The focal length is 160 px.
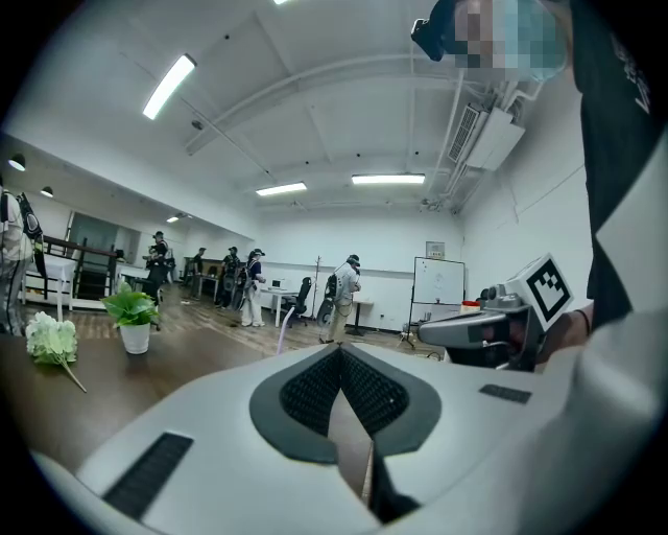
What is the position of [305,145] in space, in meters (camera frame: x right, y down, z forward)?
(-0.570, -2.252, 2.510)

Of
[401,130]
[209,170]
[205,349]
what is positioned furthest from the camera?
[209,170]

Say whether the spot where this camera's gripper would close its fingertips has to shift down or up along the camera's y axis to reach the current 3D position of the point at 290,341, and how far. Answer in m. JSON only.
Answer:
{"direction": "down", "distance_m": 1.229}

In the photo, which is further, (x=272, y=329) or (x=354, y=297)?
(x=354, y=297)

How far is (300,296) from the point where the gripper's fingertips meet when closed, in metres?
3.383

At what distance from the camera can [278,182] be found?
3.445 m

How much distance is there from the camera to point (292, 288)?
4.105 m

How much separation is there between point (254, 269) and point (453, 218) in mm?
4717

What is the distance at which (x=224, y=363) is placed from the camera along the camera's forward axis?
40.4 centimetres

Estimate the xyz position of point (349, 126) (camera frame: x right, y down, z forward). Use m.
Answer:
(0.214, -2.221, 2.034)

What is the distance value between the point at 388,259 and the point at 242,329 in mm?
3436

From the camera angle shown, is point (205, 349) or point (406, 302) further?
point (406, 302)

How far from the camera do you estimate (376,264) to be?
12.095ft

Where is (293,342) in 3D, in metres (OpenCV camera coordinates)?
(-0.702, 1.282, 2.447)

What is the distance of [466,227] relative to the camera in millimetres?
3002

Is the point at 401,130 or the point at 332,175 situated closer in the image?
the point at 401,130

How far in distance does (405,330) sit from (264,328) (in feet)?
9.815

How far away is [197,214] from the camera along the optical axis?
9.350 ft

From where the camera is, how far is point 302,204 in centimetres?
404.2

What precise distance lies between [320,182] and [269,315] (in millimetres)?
3581

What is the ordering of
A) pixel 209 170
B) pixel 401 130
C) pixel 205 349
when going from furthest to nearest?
1. pixel 209 170
2. pixel 401 130
3. pixel 205 349

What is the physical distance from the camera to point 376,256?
3709mm

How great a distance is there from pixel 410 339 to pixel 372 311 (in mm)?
1056

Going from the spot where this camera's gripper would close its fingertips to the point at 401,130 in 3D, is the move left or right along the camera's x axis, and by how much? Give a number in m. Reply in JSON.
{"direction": "right", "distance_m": 1.028}

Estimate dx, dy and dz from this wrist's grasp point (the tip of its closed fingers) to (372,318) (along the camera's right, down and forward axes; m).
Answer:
(0.847, 1.180, 3.448)

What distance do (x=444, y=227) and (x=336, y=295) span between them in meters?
3.170

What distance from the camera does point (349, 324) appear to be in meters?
3.639
